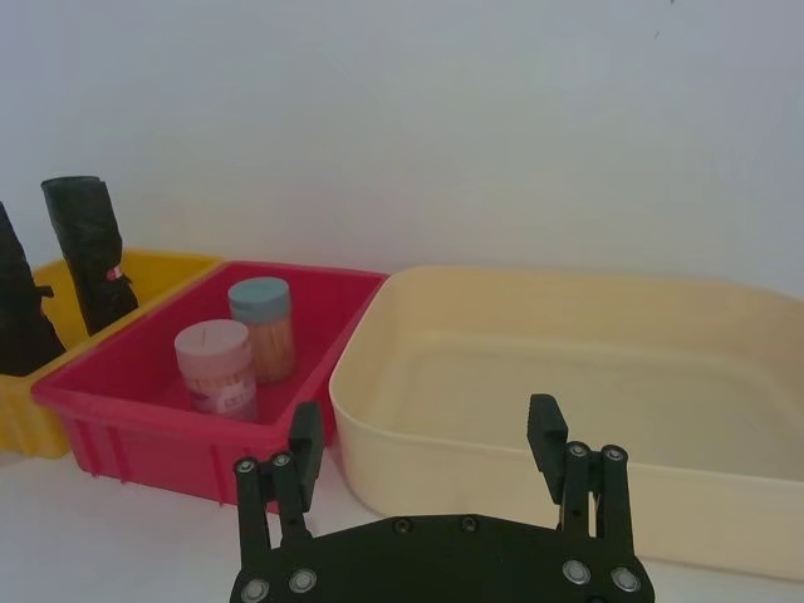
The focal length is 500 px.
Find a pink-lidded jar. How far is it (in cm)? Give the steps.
Position in the image: (214, 348)
Edges: (183, 376), (253, 367)
Size in the image = sqrt((253 - 183)^2 + (376 - 367)^2) = 71 px
Real size: about 4.6 cm
Depth = focal length * real size / size in the image = 500 * 4.6 / 71 = 32.4 cm
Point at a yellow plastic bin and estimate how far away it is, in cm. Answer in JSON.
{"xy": [32, 432], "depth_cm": 34.2}
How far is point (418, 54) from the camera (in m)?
0.461
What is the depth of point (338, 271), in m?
0.489
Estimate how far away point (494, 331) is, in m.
0.501
